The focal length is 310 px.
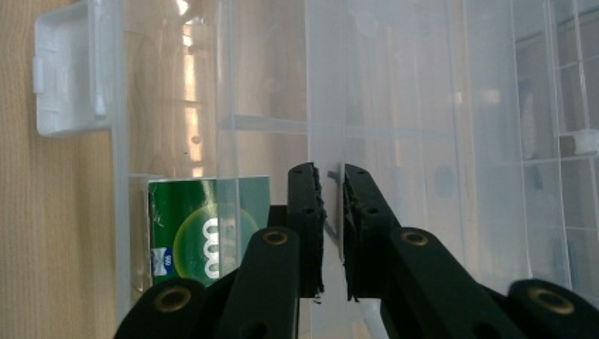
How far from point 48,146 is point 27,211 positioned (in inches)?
1.77

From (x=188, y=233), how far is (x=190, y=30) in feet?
0.614

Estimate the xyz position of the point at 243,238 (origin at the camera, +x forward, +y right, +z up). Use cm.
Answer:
(18.7, -3.4, -4.2)

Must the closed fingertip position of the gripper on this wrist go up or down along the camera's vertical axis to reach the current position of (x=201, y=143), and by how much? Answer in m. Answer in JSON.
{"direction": "up", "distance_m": 0.029}

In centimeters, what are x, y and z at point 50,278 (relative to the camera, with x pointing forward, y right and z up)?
(20.5, -16.7, -7.4)

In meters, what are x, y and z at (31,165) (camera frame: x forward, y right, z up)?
(0.204, -0.179, 0.002)

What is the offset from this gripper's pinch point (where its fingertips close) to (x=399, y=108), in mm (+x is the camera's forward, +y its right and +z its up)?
(105, 62, 50)

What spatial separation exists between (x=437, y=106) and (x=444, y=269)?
20.1 cm

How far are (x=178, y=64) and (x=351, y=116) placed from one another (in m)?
0.160

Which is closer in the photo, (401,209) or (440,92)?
(401,209)

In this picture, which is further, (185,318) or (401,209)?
(401,209)

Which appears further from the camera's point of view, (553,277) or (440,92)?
(553,277)

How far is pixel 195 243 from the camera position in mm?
176

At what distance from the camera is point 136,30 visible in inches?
9.66

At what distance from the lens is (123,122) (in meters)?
0.149

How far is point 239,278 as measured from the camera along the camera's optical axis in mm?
60

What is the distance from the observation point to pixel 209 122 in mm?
271

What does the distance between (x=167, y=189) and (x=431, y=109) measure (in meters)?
0.193

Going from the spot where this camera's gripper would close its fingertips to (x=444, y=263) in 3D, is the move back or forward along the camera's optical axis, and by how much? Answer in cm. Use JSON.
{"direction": "back", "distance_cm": 4.8}

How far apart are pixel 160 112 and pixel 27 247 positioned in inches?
5.03

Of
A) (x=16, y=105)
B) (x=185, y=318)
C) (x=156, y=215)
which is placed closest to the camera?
(x=185, y=318)

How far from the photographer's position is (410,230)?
7.6 cm

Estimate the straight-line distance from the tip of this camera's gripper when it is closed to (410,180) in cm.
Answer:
12.5

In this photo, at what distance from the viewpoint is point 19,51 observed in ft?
0.674

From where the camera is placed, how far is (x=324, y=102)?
5.30 inches

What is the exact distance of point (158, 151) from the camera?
247mm

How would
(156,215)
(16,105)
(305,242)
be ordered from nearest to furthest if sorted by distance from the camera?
(305,242)
(156,215)
(16,105)
